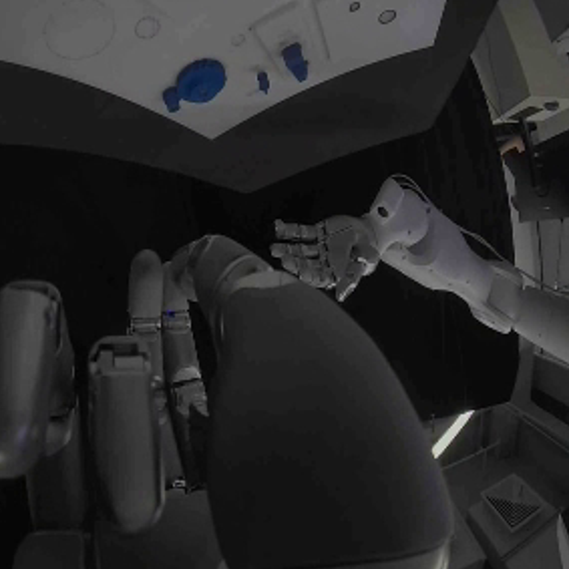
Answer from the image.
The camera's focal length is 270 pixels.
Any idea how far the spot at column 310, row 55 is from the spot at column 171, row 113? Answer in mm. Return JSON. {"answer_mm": 200}
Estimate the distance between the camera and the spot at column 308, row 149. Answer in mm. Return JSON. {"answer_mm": 682}
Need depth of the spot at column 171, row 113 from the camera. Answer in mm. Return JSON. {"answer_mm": 338}
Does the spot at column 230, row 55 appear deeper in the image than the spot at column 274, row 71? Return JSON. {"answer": false}
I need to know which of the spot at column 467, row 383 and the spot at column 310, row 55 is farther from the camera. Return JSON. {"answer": "spot at column 467, row 383"}
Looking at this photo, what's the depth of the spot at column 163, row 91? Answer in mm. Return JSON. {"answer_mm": 285}
